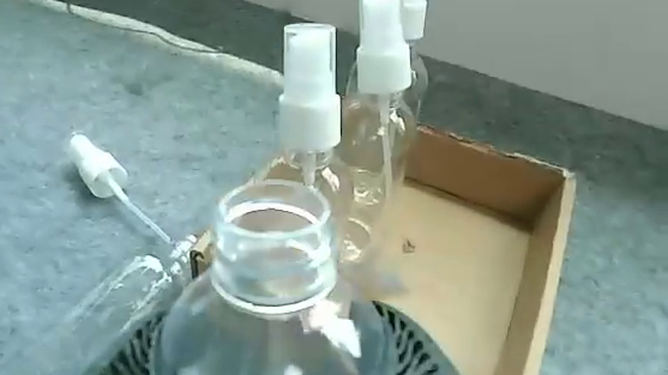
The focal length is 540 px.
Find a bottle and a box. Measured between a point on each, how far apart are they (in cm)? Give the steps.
Bottle: at (378, 121), depth ≈ 24.0 cm
Box: at (480, 216), depth ≈ 32.9 cm
Difference in the image plane ≈ 8.7 cm
Depth difference = 32.9 - 24.0 = 8.9 cm
Total distance = √(difference in the image plane² + depth difference²) = √(8.7² + 8.9²) = 12.4 cm
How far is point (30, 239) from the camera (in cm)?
29.3
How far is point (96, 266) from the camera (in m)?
0.284
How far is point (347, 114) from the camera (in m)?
0.245
